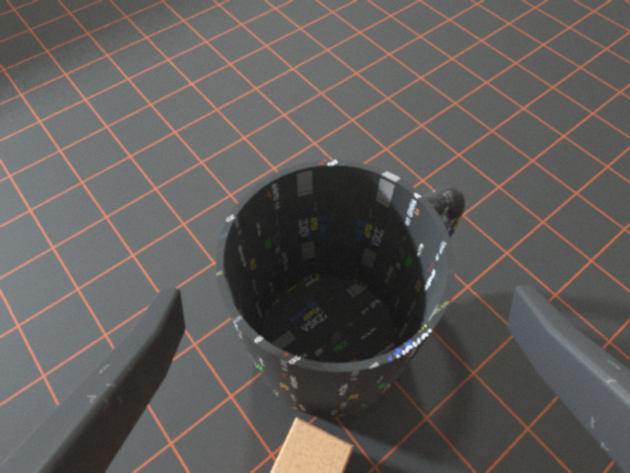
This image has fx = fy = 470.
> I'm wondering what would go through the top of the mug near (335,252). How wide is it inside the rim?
74 millimetres
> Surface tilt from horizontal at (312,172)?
90°
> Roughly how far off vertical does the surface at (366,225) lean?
1°
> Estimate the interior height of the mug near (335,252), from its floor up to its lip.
90 millimetres
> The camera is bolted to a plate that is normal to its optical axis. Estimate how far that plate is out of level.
31°
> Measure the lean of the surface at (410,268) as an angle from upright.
2°
